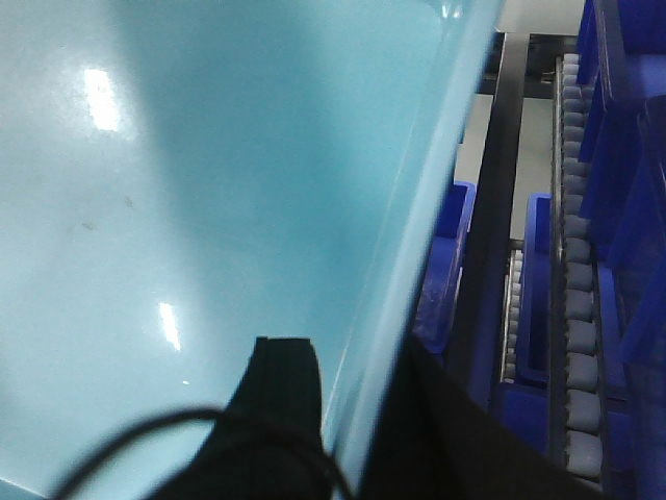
* **the point at (179, 336) distance from viewpoint:** 6.9 inches.
* **farther from camera (the point at (147, 399) vs the point at (478, 336)):** The point at (478, 336).
* **camera depth of the point at (330, 141):** 7.1 inches.
* **depth separation the point at (416, 206) to the point at (637, 333):** 10.4 inches.
* **the point at (344, 457) camera depth:** 3.2 inches.
* **est. distance the point at (344, 457) to the point at (478, 336):** 14.4 inches.
* **the point at (179, 336) to the point at (330, 141) dist:** 3.3 inches.
